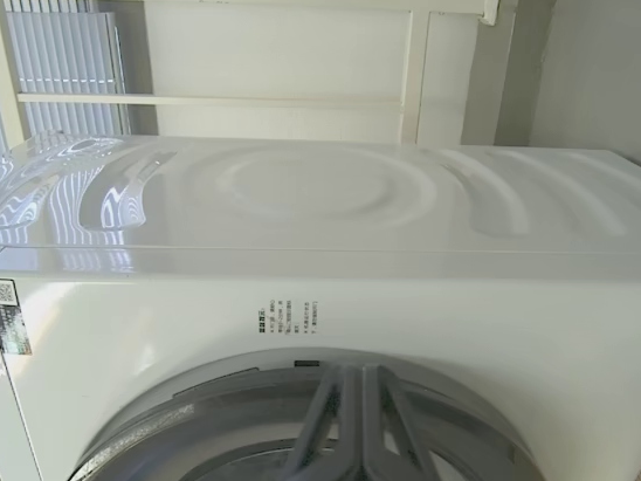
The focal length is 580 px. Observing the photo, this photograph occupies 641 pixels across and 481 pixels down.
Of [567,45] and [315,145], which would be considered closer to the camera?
[315,145]

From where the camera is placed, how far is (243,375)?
0.428 meters

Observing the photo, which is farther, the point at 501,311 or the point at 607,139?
the point at 607,139

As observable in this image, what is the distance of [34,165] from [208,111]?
0.659m

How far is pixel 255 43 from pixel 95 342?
903 millimetres

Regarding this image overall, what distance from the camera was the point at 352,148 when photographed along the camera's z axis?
71.3 centimetres

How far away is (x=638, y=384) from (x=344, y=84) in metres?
0.912

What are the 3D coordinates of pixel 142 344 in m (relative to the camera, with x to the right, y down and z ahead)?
(-0.134, 0.080, 0.436)

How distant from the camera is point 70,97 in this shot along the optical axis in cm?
123.5

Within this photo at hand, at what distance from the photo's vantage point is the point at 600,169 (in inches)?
26.27

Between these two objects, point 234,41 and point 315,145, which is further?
point 234,41

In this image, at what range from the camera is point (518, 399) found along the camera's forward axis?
46.2 centimetres

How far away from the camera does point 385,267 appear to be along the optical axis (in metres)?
0.431

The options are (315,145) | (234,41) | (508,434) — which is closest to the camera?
(508,434)

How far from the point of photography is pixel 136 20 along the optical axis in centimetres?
120.5

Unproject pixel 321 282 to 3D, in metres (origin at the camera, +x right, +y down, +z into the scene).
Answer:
(0.002, 0.032, 0.416)

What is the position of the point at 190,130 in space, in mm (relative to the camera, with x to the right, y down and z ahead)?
(-281, -236, 1288)

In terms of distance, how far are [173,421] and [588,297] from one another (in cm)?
32.6

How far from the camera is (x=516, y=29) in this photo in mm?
1050

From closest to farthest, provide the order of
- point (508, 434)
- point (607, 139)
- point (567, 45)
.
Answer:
1. point (508, 434)
2. point (607, 139)
3. point (567, 45)

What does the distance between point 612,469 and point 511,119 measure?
76.0cm

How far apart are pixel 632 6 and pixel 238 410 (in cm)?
76.9

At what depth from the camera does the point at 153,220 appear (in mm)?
509
